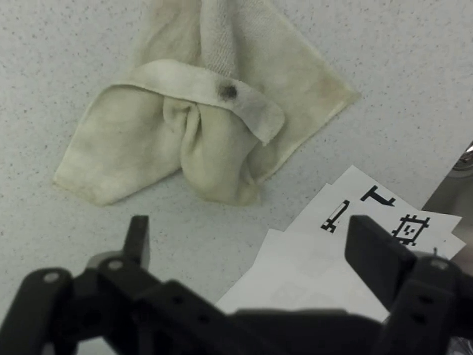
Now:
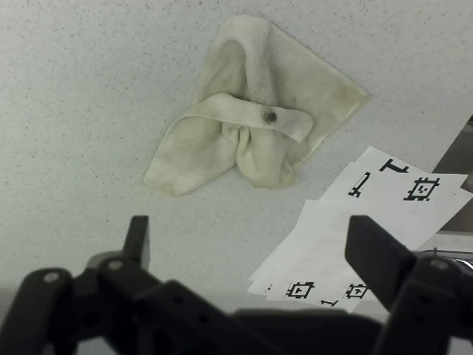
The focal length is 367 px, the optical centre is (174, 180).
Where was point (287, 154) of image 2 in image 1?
[248, 159]
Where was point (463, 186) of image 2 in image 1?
[454, 231]
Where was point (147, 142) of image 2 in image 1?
[61, 122]
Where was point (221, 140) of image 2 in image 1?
[162, 129]
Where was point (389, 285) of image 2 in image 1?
on the gripper
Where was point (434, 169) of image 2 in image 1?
[424, 206]
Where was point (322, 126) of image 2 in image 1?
[295, 129]
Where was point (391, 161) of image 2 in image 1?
[375, 189]
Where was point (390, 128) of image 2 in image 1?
[378, 144]
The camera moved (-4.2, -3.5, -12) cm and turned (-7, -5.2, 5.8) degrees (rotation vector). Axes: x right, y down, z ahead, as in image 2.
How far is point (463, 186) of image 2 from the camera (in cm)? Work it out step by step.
In image 1: (454, 231)
Lens distortion: small
Corrected for the turn = (454, 231) rotated by (7, 5.2, -5.8) degrees = (511, 156)
Parallax in x = 511 - 463 = 48 px
Pixels from centre = 511 - 174 = 337 px
Depth = (focal length * move right - pixels from centre * move ahead) / parallax = (367 * (-4.2) - 337 * (-12)) / 48 = (-1541.4 - (-4044)) / 48 = 2502.6 / 48 = 52.1 cm
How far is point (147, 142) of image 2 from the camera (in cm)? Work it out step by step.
In image 1: (61, 122)
Lens distortion: small
Corrected for the turn = (61, 122) rotated by (7, 5.2, -5.8) degrees = (87, 87)
Parallax in x = 87 - 147 = -60 px
Pixels from centre = 87 - 174 = -87 px
Depth = (focal length * move right - pixels from centre * move ahead) / parallax = (367 * (-4.2) - (-87) * (-12)) / (-60) = (-1541.4 - 1044) / (-60) = -2585.4 / (-60) = 43.1 cm
